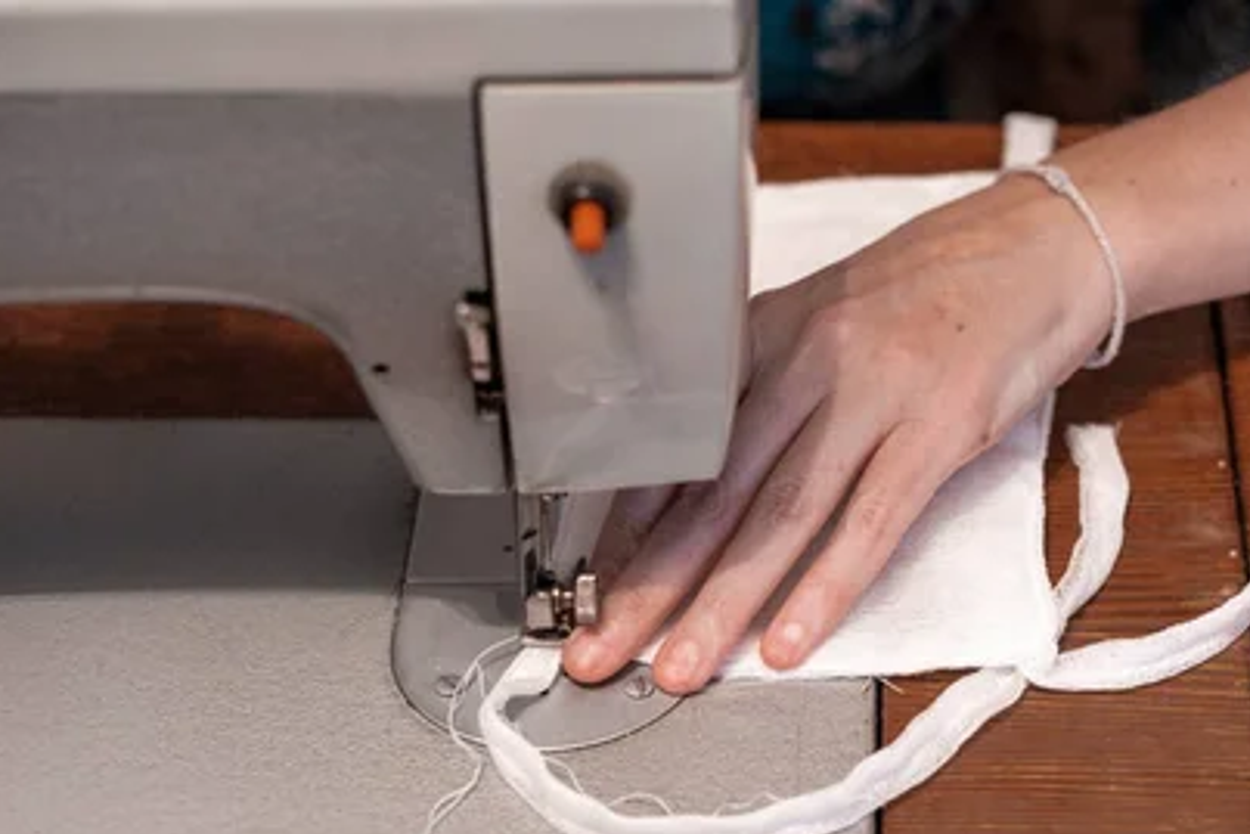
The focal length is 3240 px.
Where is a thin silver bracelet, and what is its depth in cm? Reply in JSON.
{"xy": [1102, 246], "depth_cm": 102.9}
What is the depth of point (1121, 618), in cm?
96.4
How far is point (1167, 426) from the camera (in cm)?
103.7
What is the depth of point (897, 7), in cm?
139.1
